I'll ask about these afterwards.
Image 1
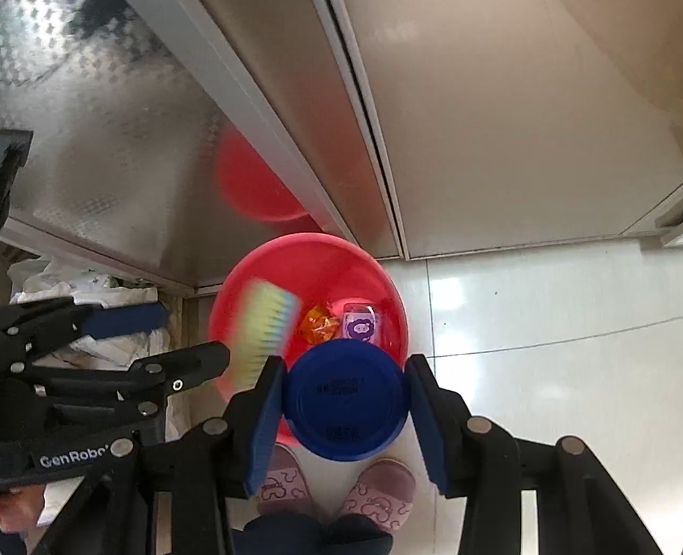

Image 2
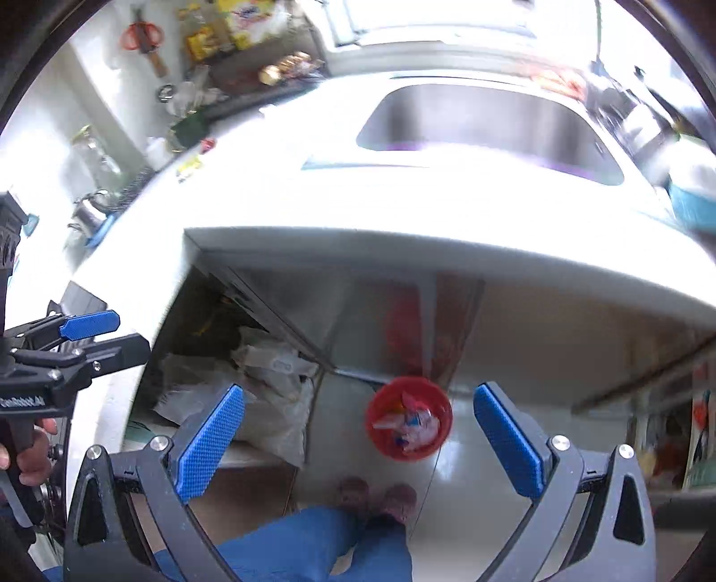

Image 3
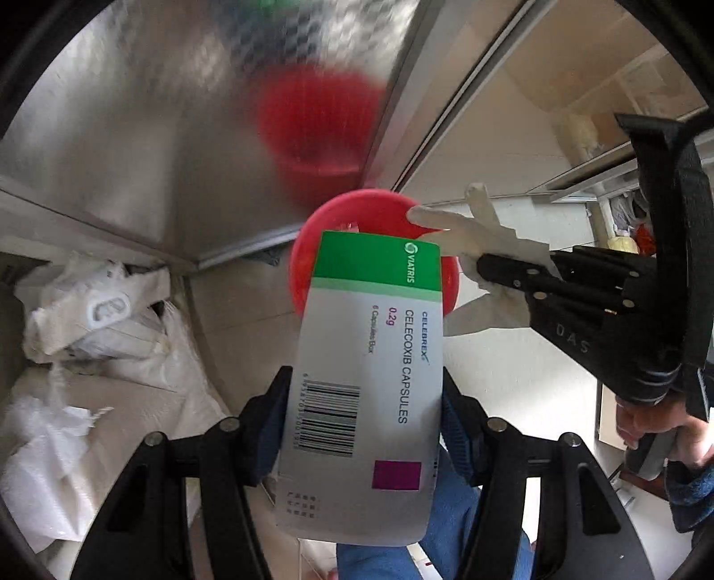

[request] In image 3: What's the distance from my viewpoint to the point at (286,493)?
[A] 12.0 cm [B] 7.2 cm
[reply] [B]
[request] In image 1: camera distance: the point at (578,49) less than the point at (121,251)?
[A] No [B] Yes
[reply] [B]
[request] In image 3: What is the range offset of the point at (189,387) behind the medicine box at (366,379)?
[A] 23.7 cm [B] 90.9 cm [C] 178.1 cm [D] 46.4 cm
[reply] [A]
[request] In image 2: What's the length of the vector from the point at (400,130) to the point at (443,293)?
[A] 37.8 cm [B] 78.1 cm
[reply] [A]
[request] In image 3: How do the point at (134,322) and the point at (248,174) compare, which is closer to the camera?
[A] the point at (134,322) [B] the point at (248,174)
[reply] [B]
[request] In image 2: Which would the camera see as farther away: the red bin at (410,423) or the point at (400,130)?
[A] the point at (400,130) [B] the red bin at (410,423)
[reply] [B]
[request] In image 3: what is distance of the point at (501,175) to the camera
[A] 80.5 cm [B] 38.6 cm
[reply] [B]
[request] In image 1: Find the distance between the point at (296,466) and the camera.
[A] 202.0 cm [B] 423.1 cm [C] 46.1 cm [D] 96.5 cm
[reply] [C]
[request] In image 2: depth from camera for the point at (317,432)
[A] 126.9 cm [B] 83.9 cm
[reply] [B]
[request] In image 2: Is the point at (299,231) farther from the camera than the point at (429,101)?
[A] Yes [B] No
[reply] [B]
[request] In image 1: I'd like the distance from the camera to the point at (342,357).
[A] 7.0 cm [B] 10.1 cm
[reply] [B]
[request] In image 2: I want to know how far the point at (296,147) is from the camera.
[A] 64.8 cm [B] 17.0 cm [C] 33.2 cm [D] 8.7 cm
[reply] [C]
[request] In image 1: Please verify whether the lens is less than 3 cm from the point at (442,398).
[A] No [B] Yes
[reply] [A]
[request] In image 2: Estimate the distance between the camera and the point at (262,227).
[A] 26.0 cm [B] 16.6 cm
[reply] [A]
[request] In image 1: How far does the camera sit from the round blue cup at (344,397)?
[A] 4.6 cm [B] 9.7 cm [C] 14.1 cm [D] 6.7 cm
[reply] [B]
